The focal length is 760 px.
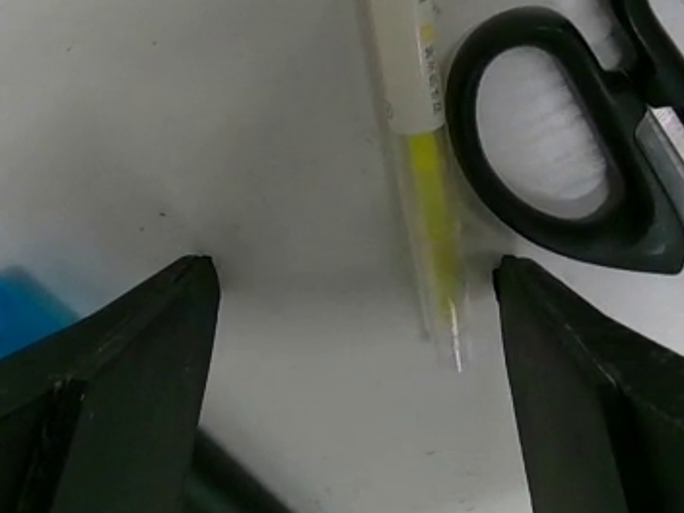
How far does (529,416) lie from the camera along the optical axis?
0.390ft

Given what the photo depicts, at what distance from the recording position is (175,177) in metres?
0.141

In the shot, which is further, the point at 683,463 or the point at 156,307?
the point at 156,307

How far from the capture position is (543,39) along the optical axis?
0.385 feet

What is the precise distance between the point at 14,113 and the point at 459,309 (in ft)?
0.298

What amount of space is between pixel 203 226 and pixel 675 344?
0.331 ft

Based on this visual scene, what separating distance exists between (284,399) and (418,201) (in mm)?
59

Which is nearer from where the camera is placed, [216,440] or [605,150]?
[605,150]

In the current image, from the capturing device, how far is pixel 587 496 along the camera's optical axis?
86mm

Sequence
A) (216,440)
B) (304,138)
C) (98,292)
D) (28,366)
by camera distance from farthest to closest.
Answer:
(216,440)
(98,292)
(304,138)
(28,366)

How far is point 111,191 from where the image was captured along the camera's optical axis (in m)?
0.143

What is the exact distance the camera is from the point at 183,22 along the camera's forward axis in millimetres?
124

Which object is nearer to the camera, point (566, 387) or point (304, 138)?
point (566, 387)

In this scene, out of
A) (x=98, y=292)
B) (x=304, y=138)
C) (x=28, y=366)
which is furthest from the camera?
(x=98, y=292)

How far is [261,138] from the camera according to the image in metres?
0.136

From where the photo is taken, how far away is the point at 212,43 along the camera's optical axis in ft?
0.415

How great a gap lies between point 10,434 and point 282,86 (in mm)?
76

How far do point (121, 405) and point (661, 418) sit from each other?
0.065 m

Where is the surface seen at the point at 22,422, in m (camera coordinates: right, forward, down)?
(-0.030, 0.075, 0.015)

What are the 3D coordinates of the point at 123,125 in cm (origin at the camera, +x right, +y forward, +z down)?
(-3.9, 13.6, -2.3)

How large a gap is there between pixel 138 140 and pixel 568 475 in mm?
91

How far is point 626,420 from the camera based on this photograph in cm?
7.3

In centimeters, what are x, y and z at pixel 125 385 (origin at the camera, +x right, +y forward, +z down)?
(-2.8, 10.1, 1.6)
